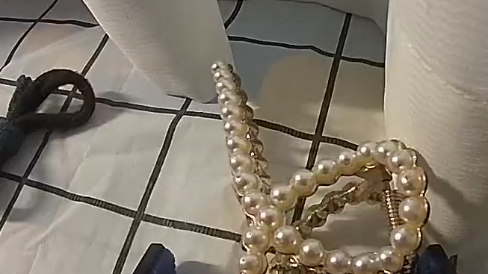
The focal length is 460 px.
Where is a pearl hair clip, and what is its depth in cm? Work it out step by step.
Position in the image: (279, 245)
Edges: (237, 270), (410, 267)
Size in pixels = sqrt((410 - 237)**2 + (270 - 267)**2) = 173 px
Real size ~ 3.8 cm
Depth = focal length * real size / size in pixels = 460 * 3.8 / 173 = 10.1 cm
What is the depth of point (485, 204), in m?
0.101
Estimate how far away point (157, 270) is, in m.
0.101
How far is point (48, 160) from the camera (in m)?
0.133
